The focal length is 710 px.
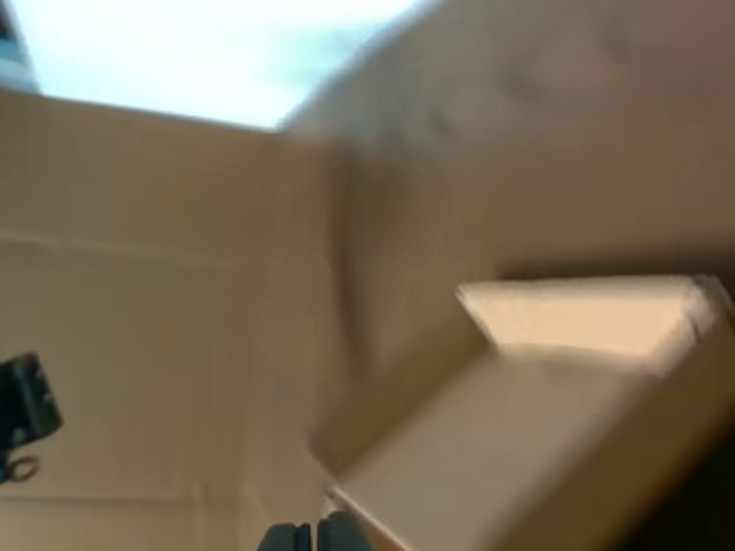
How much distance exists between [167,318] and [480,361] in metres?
0.737

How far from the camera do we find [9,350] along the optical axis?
39.48 inches

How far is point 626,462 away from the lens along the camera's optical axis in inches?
9.71

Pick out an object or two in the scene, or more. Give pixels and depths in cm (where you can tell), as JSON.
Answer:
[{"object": "cardboard panel", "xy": [123, 318], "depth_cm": 105.3}, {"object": "container", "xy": [561, 449]}]

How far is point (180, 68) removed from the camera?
2.854ft

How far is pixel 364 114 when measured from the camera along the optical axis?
720 millimetres

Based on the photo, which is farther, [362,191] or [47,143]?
[47,143]

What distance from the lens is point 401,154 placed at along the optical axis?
2.044 feet

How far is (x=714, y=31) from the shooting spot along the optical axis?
0.314m

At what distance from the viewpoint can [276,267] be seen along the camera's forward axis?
102.0 centimetres

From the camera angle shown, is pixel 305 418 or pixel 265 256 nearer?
pixel 305 418

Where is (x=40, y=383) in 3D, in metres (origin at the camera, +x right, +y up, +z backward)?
(-0.256, -0.084, -0.532)

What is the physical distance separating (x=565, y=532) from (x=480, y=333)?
218 millimetres

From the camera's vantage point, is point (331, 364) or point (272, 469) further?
point (272, 469)

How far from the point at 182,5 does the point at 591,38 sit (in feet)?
1.377

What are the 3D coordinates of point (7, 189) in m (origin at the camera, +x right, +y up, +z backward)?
(-0.527, 0.127, -1.006)

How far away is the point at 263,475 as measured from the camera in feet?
3.220

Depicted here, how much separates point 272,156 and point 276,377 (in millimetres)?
353
